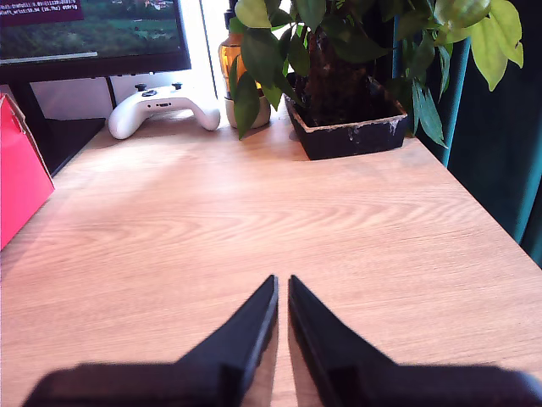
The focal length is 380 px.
The red shoebox located at (18,182) is how far from the camera? Give it in mm. Number only.
377
If I drew a straight line from point (36,248) to the red shoebox located at (18,182), how long would it be? Give it in mm. Number only.
72
depth of point (73,165)
Give it in mm. Number only.
494
As seen in the photo, which lies farther from the camera: point (178,171) or point (377,314)?
point (178,171)
Which is further into the scene, point (40,96) or point (36,248)?
point (40,96)
Pick the farther one: point (104,115) or point (428,158).
point (104,115)
